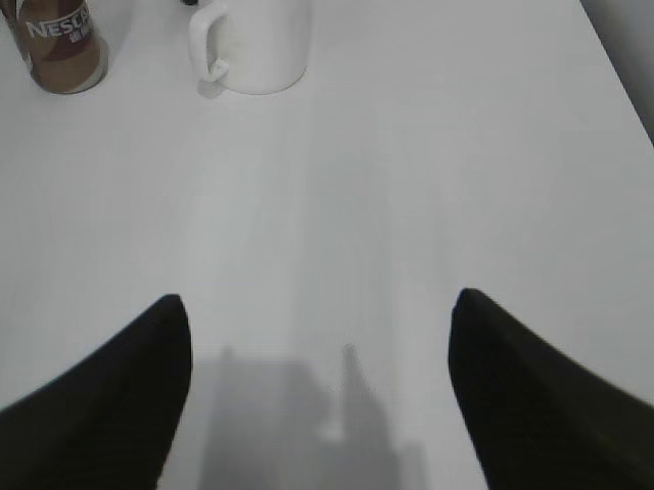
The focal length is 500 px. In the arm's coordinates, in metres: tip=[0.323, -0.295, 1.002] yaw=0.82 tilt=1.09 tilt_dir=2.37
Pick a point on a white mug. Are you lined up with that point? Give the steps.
White mug: at (258, 38)
Going straight down, the gripper lands at: (305, 482)
Offset right in the picture ≈ -0.039 m
Offset up in the picture ≈ 0.279 m
Picture right, in the arm's axes = (cos(yaw), sin(yaw)) = (cos(0.82), sin(0.82)) = (0.682, 0.731)
Picture up, in the arm's axes = (-sin(yaw), cos(yaw)) = (-0.731, 0.682)
Move = offset right * picture right + offset up * picture up = -0.039 * (0.682, 0.731) + 0.279 * (-0.731, 0.682) = (-0.231, 0.162) m
Goal = tip + move = (0.323, -0.295) + (-0.231, 0.162) = (0.092, -0.133) m
Length of the move = sqrt((-0.231)^2 + 0.162^2) = 0.282 m
Lined up (within 0.02 m)? 0.282 >= 0.02, so no
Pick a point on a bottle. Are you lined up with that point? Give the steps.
Bottle: at (64, 53)
Going straight down, the gripper lands at: (305, 482)
Offset right in the picture ≈ -0.174 m
Offset up in the picture ≈ 0.266 m
Picture right, in the arm's axes = (cos(yaw), sin(yaw)) = (cos(0.82), sin(0.82)) = (0.682, 0.731)
Picture up, in the arm's axes = (-sin(yaw), cos(yaw)) = (-0.731, 0.682)
Move = offset right * picture right + offset up * picture up = -0.174 * (0.682, 0.731) + 0.266 * (-0.731, 0.682) = (-0.313, 0.054) m
Goal = tip + move = (0.323, -0.295) + (-0.313, 0.054) = (0.010, -0.241) m
Length of the move = sqrt((-0.313)^2 + 0.054^2) = 0.318 m
Lined up (within 0.02 m)? 0.318 >= 0.02, so no
